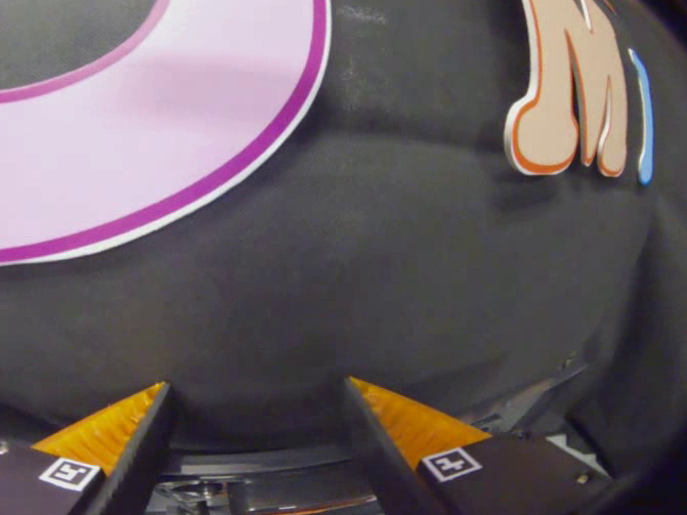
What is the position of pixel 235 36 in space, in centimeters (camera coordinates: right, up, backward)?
(-2.8, 7.9, -7.8)

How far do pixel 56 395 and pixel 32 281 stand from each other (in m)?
0.070

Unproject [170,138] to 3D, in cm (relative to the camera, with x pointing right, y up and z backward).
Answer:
(-5.0, 4.2, -8.5)

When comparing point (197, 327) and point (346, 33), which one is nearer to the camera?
point (346, 33)

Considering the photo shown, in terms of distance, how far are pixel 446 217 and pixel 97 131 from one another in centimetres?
13.2

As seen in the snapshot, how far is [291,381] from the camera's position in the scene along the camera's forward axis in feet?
0.455

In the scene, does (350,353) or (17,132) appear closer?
(17,132)

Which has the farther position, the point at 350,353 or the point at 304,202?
the point at 350,353

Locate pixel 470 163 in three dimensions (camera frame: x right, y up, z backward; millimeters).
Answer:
(55, 44, -129)

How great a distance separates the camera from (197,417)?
129 millimetres

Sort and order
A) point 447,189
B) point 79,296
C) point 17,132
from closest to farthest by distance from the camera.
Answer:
point 17,132, point 79,296, point 447,189

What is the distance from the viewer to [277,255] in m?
0.114

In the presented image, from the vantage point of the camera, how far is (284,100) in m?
0.093

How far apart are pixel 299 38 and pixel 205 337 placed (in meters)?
0.126

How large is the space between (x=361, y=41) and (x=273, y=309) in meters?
0.116

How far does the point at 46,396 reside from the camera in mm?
97

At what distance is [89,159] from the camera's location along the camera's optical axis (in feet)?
0.252

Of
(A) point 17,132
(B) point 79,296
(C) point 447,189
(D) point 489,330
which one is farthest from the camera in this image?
(D) point 489,330

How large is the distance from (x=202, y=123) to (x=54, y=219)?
61mm

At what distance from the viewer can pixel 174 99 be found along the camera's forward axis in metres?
0.080

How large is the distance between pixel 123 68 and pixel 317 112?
6.4 centimetres

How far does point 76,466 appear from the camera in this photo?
4.9cm

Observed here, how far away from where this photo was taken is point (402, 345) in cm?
15.4
